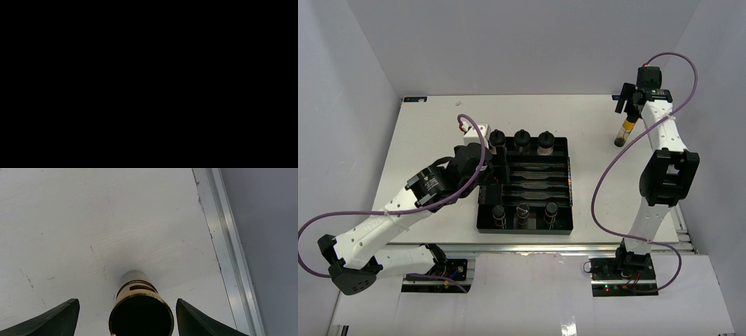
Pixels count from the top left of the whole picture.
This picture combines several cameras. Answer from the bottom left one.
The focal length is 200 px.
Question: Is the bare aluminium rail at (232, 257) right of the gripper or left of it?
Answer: right

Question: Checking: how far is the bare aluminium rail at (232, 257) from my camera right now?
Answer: 310 mm

